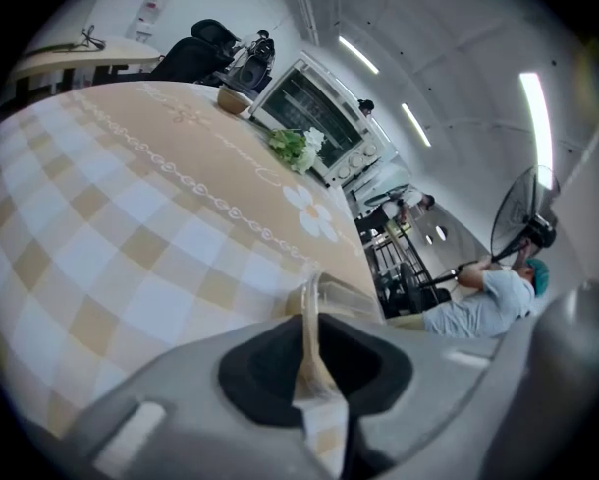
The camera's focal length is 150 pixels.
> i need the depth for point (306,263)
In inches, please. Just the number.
9.0
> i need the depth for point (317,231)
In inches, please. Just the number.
12.3
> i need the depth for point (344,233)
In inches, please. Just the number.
17.1
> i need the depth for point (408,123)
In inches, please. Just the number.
120.9
